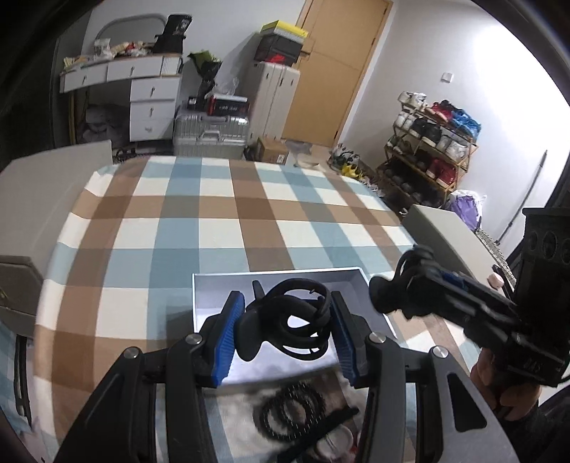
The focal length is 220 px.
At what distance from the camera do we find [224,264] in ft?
0.885

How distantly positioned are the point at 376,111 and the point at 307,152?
2.921 feet

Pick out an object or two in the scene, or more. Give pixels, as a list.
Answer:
- black coiled cord (296, 320)

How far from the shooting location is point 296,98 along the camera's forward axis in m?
1.821

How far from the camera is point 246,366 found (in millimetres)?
180

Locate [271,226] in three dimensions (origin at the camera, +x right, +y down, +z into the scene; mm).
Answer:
(-22, -26, 351)

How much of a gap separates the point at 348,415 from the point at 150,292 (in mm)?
243

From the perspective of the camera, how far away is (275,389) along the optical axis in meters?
0.176

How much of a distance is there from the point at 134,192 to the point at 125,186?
3.4cm

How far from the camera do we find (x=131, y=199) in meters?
0.300

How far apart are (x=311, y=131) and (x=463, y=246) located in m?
2.105

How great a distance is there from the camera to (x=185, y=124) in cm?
106.5

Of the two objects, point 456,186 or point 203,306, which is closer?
point 203,306

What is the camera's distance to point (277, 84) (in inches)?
48.43

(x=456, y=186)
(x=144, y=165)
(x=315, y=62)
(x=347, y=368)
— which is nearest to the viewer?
(x=347, y=368)

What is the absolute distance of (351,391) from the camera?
0.624 feet

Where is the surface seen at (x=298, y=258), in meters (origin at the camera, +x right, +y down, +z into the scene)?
(0.019, 0.022, 0.317)

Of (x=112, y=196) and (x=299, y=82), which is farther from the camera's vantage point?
(x=299, y=82)
